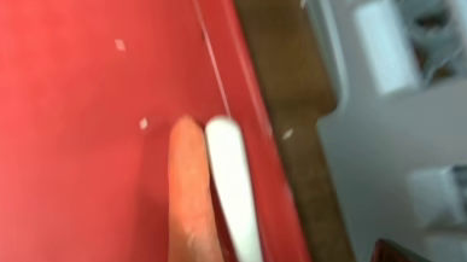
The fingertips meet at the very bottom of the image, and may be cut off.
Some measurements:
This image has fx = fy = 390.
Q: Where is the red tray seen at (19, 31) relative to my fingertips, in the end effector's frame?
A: 8.3 centimeters left, 2.6 centimeters up, 12.8 centimeters forward
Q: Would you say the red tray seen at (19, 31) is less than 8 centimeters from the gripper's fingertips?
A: no
